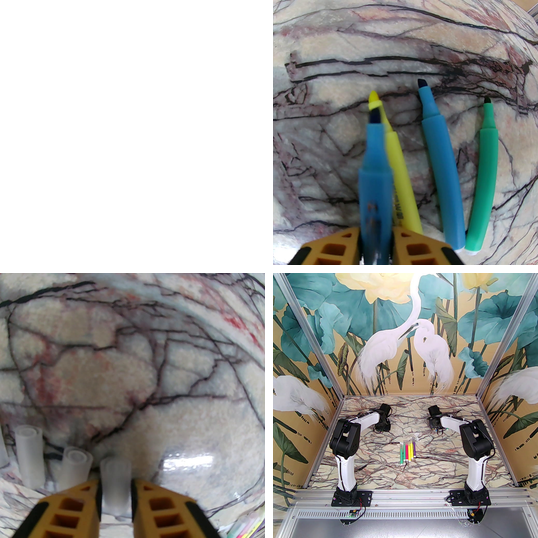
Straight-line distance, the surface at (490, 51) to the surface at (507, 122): 7 centimetres.
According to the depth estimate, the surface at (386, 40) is 11 centimetres from the camera.
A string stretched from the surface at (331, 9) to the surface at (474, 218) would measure 20 centimetres.
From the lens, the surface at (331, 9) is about 11 centimetres away.
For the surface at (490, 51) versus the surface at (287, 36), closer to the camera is the surface at (287, 36).
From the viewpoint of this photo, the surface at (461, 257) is 11 centimetres away.
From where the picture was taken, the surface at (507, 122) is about 13 centimetres away.
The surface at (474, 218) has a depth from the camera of 11 centimetres.
